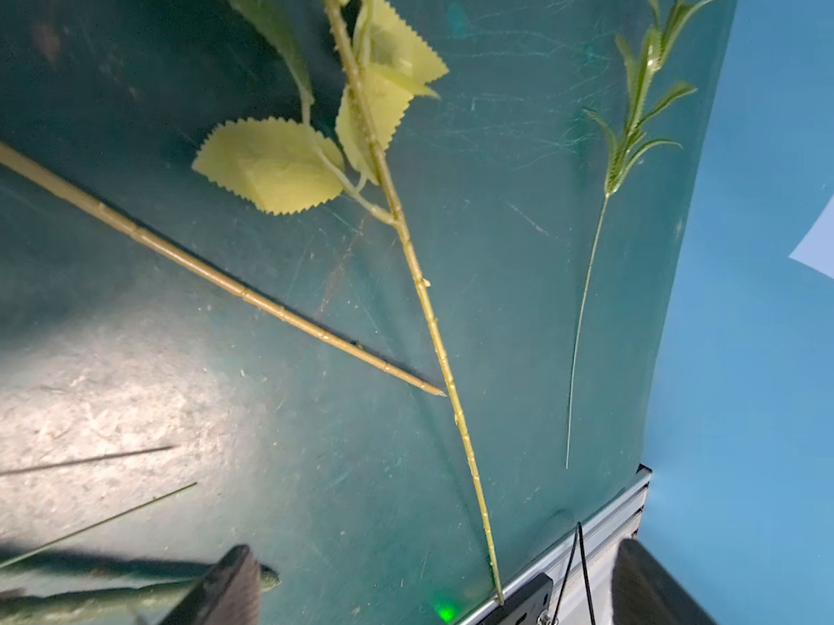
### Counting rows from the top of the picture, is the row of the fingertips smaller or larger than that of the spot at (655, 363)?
Larger.

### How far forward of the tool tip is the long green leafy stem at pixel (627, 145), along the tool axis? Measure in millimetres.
~227 mm.

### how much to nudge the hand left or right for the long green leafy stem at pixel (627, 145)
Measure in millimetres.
119 mm right.

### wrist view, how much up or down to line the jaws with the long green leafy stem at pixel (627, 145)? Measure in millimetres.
33 mm up.

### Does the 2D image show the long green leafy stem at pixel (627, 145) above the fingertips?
Yes.

